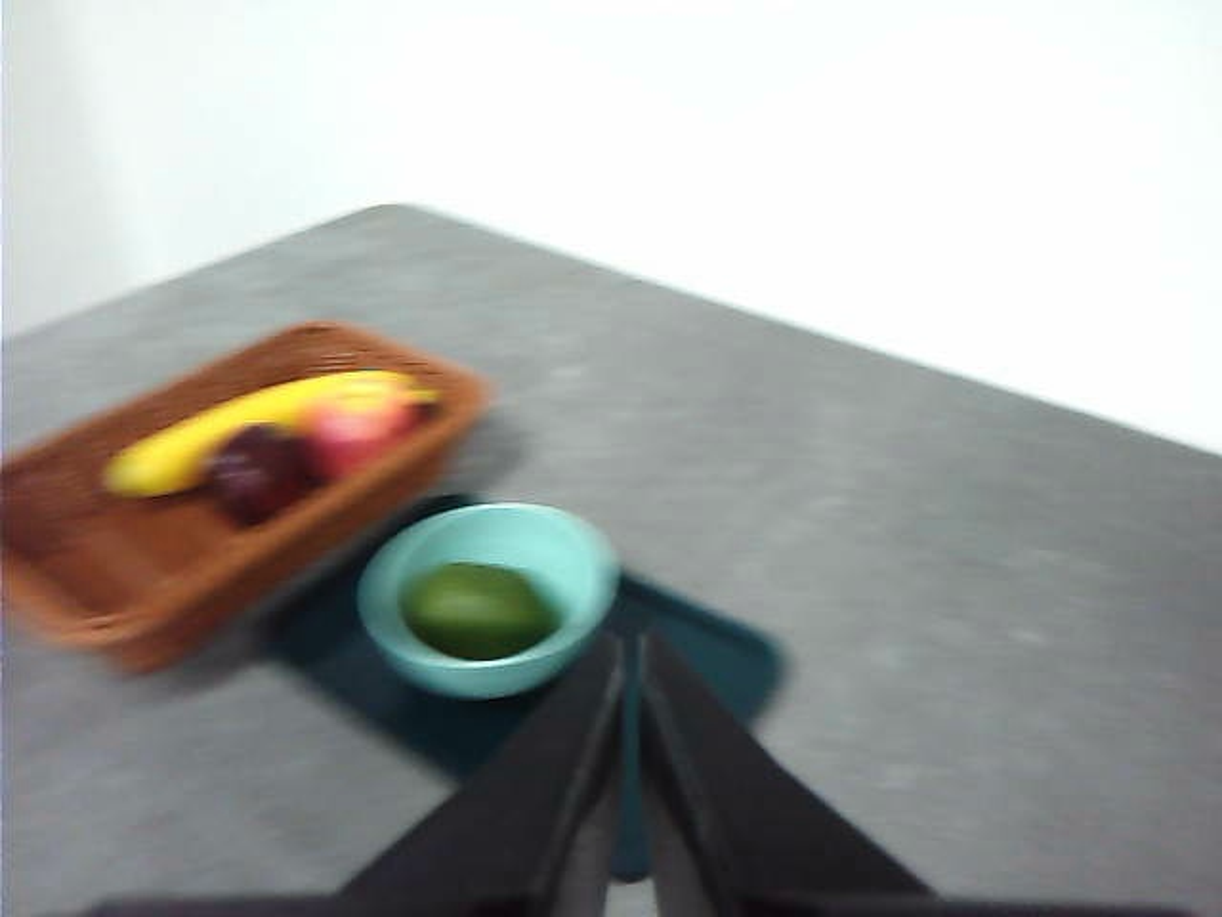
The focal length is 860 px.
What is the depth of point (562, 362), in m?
0.750
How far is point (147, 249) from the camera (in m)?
1.254
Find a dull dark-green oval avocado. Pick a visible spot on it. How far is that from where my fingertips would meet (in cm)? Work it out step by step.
Where the fingertips would meet: at (633, 662), depth ≈ 12.3 cm
Dull dark-green oval avocado: at (472, 608), depth ≈ 44.1 cm
Forward = object depth - fingertip depth = 44.1 - 12.3 = 31.8 cm
Right of the fingertips ≈ -8.0 cm
Down from the fingertips ≈ 4.9 cm
Distance = √(forward² + right² + down²) = √(31.8² + (-8.0)² + 4.9²) = 33.2 cm
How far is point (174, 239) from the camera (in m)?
1.227
